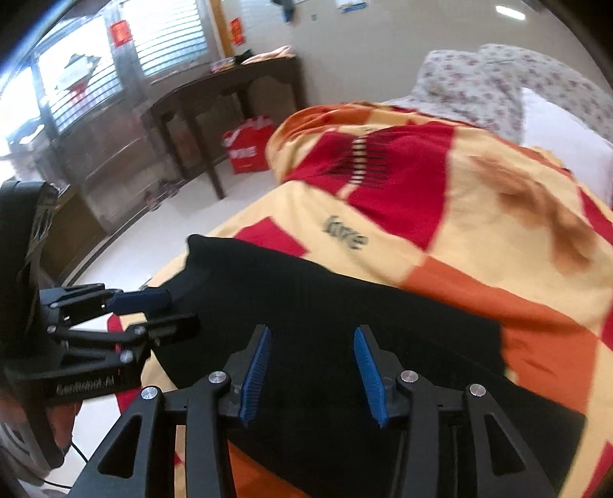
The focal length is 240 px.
* **range to pixel (259, 352):** 3.8 in
* **range to pixel (228, 321):** 7.1 in
* **range to pixel (271, 95):** 58.1 in
* **range to pixel (158, 357):** 6.3 in
